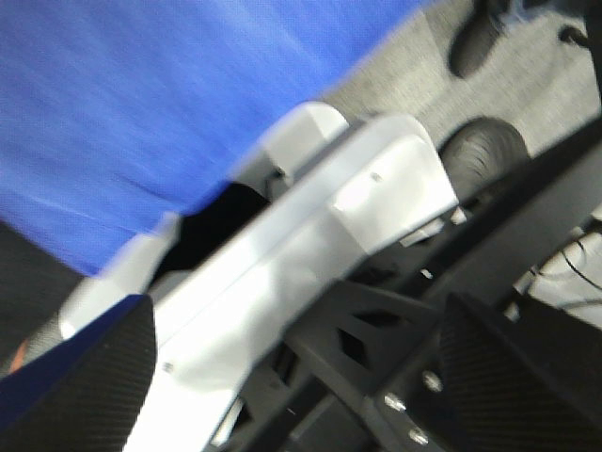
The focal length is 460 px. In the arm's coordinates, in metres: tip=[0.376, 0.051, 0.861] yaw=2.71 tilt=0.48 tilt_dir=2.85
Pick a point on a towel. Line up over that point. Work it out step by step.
Towel: at (142, 113)
Where the gripper would land: (177, 202)
Gap right in the image: about -0.013 m
Gap up in the image: about 0.042 m
Image right, in the arm's axes = (cos(yaw), sin(yaw)) = (cos(2.71), sin(2.71)) = (-0.908, 0.418)
Image up, in the arm's axes = (-sin(yaw), cos(yaw)) = (-0.418, -0.908)
Move = gap right * image right + gap up * image up = -0.013 * (-0.908, 0.418) + 0.042 * (-0.418, -0.908) = (-0.006, -0.044) m
New position = tip + move = (0.376, 0.051) + (-0.006, -0.044) = (0.370, 0.007) m
Distance to move = sqrt((-0.006)^2 + (-0.044)^2) = 0.044 m
Lined up before moving (within 0.02 m)? 0.044 >= 0.02, so no
